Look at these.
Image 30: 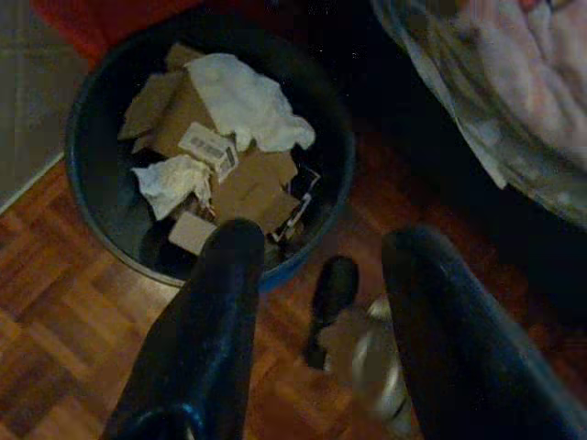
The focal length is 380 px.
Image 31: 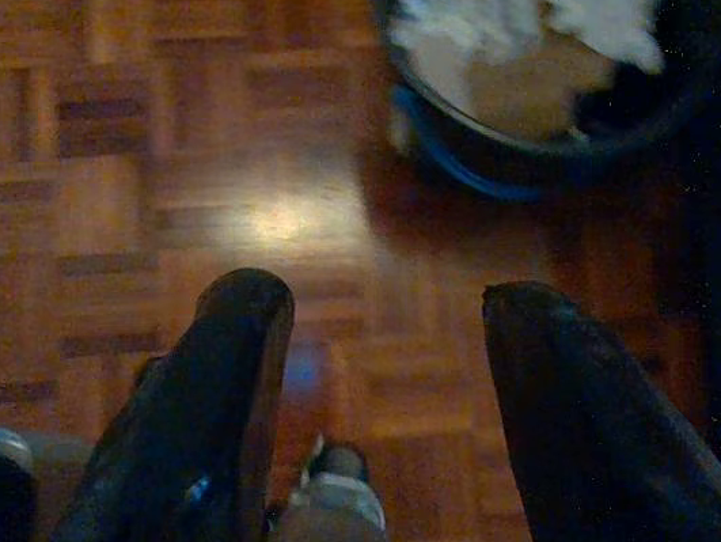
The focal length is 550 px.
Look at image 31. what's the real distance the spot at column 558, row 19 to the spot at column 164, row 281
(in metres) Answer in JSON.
{"value_m": 0.51}
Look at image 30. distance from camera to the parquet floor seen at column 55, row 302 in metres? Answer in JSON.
{"value_m": 0.65}
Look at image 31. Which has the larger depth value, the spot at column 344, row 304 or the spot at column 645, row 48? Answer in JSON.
{"value": "spot at column 344, row 304"}
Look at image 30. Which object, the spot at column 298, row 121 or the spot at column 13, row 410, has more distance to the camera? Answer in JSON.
{"value": "spot at column 13, row 410"}
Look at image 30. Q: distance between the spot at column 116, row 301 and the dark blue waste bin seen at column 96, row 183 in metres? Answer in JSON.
{"value_m": 0.32}
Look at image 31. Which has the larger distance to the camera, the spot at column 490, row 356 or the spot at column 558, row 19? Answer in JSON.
{"value": "spot at column 558, row 19"}
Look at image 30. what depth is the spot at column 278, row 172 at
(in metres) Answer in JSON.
{"value_m": 0.46}
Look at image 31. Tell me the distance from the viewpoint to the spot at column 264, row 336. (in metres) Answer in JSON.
{"value_m": 0.08}
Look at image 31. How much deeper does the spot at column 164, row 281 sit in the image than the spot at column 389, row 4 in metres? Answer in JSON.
{"value_m": 0.19}
